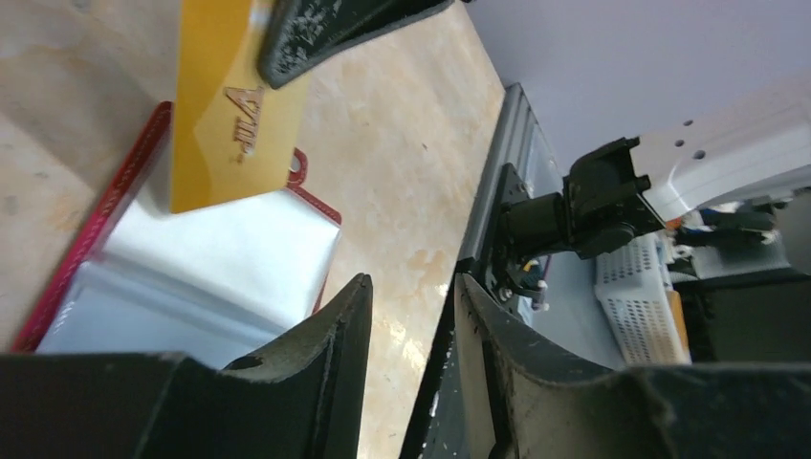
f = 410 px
the thin yellow-gold credit card distance along gripper axis (mm) = 45
the thin yellow-gold credit card horizontal offset from tool tip (mm) = 63 to the left
